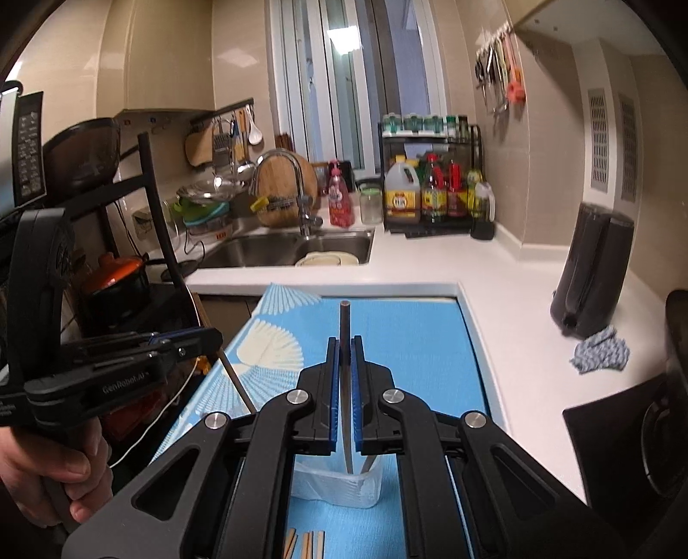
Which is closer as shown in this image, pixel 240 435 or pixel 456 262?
pixel 240 435

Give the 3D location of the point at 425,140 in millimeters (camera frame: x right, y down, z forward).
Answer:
(302, -518, 838)

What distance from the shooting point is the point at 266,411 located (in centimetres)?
6.9

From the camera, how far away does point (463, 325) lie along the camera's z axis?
51.9cm

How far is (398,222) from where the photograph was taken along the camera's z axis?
3.086ft

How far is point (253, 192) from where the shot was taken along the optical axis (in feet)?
2.784

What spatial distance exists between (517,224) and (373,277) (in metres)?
0.464

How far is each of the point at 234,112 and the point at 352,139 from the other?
576mm

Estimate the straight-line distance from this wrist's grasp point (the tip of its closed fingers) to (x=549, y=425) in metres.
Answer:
0.329

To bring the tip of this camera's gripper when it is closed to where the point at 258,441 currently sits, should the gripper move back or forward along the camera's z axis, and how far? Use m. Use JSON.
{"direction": "back", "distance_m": 0.073}

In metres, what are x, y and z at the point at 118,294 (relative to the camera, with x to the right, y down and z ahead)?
(-0.611, 0.036, 0.520)

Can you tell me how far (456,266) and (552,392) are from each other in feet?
1.453

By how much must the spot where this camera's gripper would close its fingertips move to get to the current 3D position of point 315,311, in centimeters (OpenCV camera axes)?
(-6.6, 3.3, 47.8)

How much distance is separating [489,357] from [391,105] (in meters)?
1.084

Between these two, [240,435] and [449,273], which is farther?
[449,273]

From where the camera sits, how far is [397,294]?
2.061 feet

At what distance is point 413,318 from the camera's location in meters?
0.556

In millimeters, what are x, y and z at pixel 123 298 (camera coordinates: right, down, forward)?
(-609, 47, 540)

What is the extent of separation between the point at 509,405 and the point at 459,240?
25.82 inches

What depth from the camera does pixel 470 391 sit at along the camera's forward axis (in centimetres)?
37.2

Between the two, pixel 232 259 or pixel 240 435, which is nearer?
pixel 240 435

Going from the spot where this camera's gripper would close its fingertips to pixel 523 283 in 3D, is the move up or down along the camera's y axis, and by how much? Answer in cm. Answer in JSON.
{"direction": "up", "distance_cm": 3.1}

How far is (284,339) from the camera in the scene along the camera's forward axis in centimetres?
53.1

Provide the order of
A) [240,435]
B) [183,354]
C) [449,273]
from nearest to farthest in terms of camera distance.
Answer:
[240,435] < [183,354] < [449,273]

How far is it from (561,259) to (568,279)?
0.357m

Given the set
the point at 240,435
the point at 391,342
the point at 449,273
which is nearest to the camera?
the point at 240,435

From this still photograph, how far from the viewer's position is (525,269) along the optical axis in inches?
23.76
